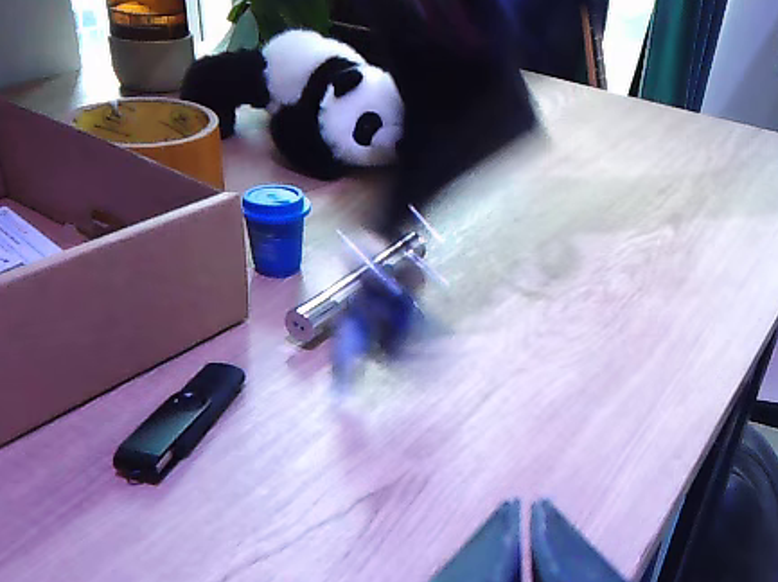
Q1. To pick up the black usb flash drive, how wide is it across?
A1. 0.021 metres

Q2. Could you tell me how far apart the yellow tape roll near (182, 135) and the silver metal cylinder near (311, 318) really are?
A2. 0.216 metres

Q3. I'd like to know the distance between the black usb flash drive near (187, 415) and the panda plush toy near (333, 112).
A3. 0.291 metres

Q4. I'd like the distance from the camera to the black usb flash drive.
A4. 0.324 metres

